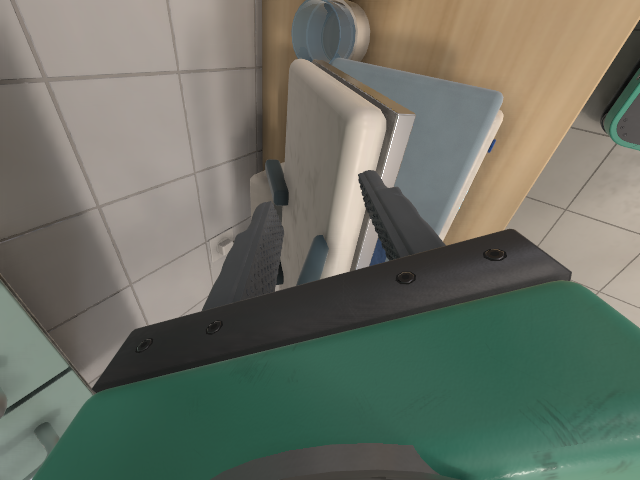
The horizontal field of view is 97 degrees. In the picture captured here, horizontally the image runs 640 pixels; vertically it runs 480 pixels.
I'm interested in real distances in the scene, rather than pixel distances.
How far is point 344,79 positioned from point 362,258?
199 millimetres

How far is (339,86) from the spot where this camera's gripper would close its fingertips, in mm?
154

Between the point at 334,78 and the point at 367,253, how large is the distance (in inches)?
7.81

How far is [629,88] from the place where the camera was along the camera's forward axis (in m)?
0.82

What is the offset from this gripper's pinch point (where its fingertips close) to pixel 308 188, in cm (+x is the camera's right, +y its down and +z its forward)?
(-1.4, -4.0, 16.3)

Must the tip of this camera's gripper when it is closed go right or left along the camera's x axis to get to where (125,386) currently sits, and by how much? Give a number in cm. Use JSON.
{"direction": "left", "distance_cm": 4.4}

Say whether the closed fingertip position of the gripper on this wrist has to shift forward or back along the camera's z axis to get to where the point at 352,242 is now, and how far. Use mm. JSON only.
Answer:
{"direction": "forward", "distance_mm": 108}

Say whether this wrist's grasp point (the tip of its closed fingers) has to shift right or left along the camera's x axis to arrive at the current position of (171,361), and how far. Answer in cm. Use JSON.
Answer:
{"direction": "left", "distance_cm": 3.5}

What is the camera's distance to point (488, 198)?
0.54 meters

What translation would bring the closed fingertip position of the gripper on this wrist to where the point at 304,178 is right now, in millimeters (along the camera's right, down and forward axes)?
(-19, -55, 180)

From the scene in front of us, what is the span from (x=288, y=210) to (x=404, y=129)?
29.6cm

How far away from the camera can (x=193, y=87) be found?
1.824 ft

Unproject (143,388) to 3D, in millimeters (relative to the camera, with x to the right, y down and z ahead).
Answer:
(-39, 33, 63)

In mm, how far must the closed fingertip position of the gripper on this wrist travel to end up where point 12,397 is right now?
270

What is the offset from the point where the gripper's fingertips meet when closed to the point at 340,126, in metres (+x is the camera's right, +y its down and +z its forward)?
(0.017, -0.069, 0.048)

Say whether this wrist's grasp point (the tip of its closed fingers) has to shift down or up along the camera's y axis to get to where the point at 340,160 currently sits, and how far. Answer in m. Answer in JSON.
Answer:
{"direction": "up", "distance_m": 0.044}

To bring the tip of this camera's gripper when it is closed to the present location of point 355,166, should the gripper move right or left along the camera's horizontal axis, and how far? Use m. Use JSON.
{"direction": "right", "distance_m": 0.030}

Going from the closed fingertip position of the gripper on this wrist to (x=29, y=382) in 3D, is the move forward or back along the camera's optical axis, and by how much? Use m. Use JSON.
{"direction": "forward", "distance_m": 0.033}

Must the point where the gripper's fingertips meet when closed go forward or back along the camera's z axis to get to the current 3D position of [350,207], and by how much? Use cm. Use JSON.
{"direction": "forward", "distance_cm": 7.8}

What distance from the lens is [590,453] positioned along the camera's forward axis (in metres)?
0.04
